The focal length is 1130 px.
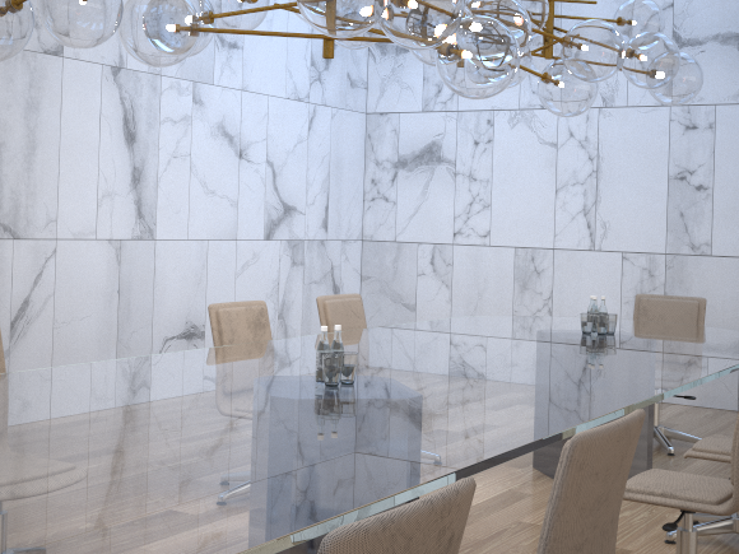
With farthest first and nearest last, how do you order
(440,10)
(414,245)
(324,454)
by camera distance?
(414,245) → (440,10) → (324,454)

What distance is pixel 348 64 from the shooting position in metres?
10.7

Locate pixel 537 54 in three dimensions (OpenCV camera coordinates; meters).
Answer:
(0.89, -1.18, 5.95)

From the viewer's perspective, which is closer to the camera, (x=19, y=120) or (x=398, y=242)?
(x=19, y=120)

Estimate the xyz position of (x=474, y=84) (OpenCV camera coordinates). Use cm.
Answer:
(35, -63, 370)

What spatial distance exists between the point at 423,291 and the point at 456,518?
8750 millimetres

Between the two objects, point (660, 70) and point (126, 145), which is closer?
point (660, 70)

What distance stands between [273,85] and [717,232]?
393 centimetres

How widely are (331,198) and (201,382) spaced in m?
6.52

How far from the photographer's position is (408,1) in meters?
3.47

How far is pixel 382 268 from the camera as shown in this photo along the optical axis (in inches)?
433

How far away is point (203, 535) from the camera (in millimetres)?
2211

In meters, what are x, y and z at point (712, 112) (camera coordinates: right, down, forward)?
(2.84, -1.36, 9.32)

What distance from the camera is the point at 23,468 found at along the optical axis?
2.72m

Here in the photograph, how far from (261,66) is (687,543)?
6180mm

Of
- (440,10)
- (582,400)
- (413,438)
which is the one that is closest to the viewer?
(413,438)

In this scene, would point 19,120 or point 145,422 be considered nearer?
point 145,422

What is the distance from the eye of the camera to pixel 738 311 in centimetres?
927

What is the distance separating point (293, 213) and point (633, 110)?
3096mm

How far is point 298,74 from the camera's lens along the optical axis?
32.9ft

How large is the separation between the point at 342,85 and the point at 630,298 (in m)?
3.32

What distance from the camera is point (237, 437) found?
125 inches

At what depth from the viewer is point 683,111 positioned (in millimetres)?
9441
